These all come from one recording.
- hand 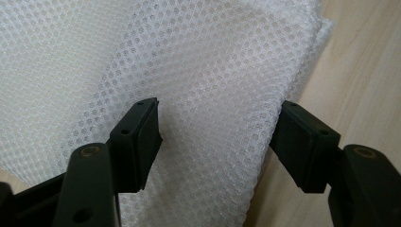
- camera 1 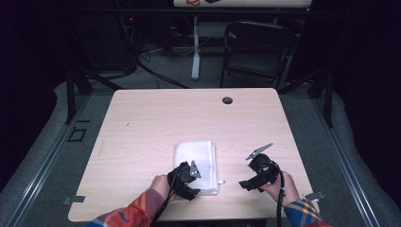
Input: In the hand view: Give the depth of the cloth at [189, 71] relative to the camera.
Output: Depth: 104 millimeters.
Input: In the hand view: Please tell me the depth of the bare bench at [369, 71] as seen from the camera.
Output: 116 millimeters from the camera.
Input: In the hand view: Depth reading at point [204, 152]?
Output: Looks like 99 millimeters.
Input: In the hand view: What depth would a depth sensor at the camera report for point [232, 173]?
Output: The camera is 94 millimeters from point [232, 173].
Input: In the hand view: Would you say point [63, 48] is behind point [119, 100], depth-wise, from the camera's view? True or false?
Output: true
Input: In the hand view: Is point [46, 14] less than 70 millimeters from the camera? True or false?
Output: false
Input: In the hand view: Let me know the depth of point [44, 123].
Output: The camera is 112 millimeters from point [44, 123].
